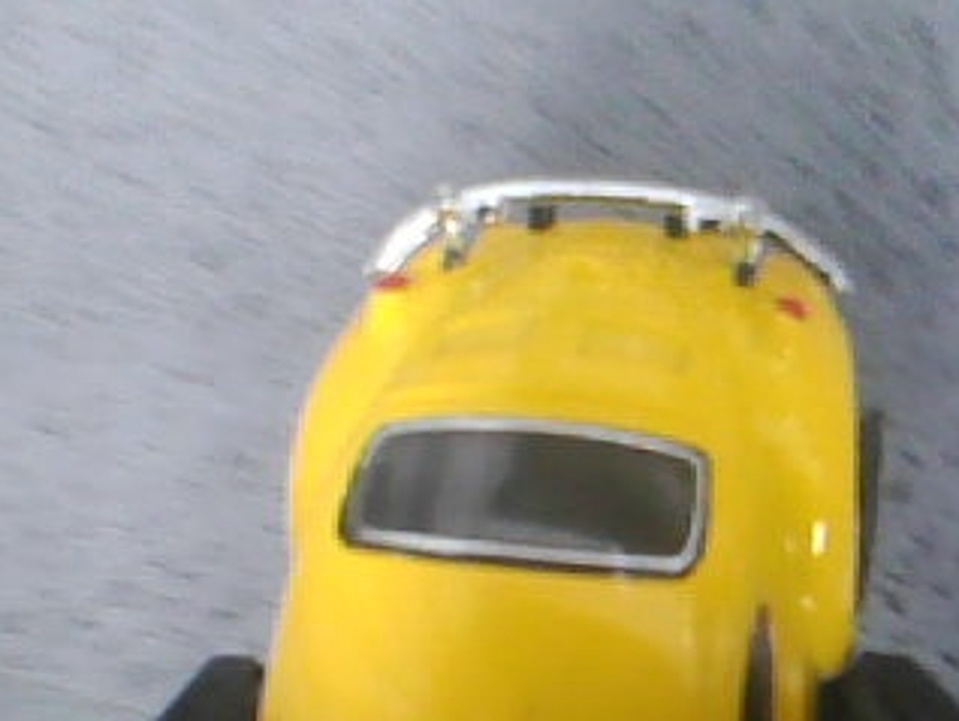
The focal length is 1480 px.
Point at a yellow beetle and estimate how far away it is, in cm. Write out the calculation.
Pixel: (574, 592)
Endpoints: (269, 681), (811, 717)
Size in the image = √((811 - 269)² + (717 - 681)²) = 543 px
Physical size ≈ 3.7 cm
Depth = focal length · physical size / size in the image = 1480 · 3.7 / 543 = 10.1 cm
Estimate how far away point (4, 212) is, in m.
0.267
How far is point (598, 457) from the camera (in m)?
0.099
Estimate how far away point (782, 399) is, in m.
0.108
